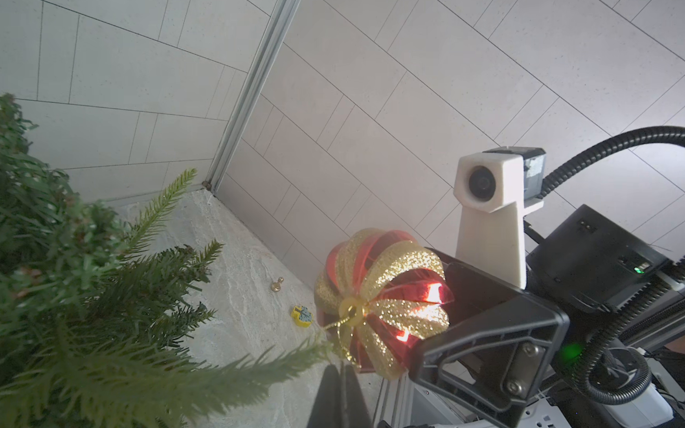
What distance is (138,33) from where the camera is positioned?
44.9 cm

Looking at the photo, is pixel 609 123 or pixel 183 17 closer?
pixel 183 17

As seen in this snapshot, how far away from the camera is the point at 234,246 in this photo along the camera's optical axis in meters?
0.673

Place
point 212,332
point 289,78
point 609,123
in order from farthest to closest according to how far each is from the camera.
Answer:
point 289,78, point 609,123, point 212,332

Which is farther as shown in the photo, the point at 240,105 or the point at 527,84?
the point at 240,105

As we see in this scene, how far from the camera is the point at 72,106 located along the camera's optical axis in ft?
1.381

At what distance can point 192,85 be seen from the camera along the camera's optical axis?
58.5 centimetres

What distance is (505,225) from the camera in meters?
0.180

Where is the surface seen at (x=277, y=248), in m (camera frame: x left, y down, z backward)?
(0.206, 0.102, -0.821)

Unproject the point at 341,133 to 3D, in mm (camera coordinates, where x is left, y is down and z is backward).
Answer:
(4, -195, -689)

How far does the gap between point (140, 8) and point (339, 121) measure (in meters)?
0.416

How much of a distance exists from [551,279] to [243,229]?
68.8 cm

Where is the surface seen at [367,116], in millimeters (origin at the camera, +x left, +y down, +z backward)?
(-62, -227, -663)

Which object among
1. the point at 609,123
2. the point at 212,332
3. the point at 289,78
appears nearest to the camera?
the point at 212,332

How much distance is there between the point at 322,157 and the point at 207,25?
1.153ft

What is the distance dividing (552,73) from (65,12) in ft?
2.706

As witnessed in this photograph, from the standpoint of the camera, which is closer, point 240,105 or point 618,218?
point 618,218

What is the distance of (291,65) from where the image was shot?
687 millimetres

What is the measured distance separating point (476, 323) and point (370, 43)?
2.128ft

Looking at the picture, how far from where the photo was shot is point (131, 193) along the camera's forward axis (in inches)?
24.03

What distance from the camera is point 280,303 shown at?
0.631 meters

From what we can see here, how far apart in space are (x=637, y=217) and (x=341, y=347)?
2.451ft

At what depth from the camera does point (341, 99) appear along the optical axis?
2.202ft
